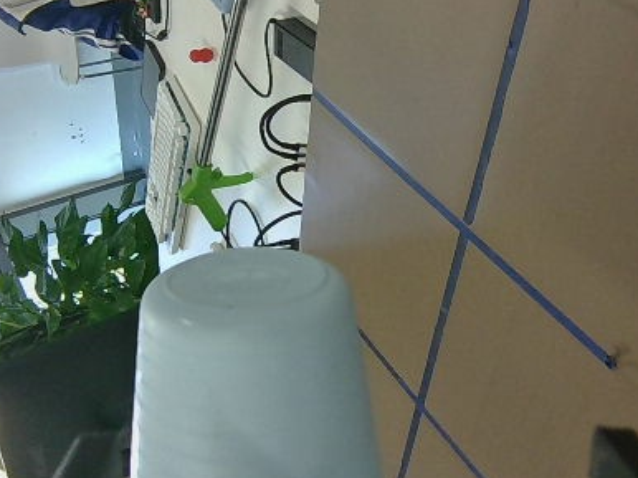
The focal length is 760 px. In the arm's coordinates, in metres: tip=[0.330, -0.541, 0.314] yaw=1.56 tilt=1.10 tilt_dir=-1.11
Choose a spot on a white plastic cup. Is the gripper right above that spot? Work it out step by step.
White plastic cup: at (252, 411)
Going straight down, the gripper lands: right of the picture
Gap right in the picture ≈ -0.037 m
Gap up in the picture ≈ -0.018 m
Picture right, in the arm's axes = (cos(yaw), sin(yaw)) = (cos(1.56), sin(1.56)) = (0.011, 1.000)
Picture up, in the arm's axes = (-sin(yaw), cos(yaw)) = (-1.000, 0.011)
Move = gap right * picture right + gap up * picture up = -0.037 * (0.011, 1.000) + (-0.018) * (-1.000, 0.011) = (0.018, -0.037) m
New position = tip + move = (0.330, -0.541) + (0.018, -0.037) = (0.348, -0.578) m
Length of the move = sqrt(0.018^2 + (-0.037)^2) = 0.041 m
Lined up (within 0.02 m)? 0.041 >= 0.02, so no
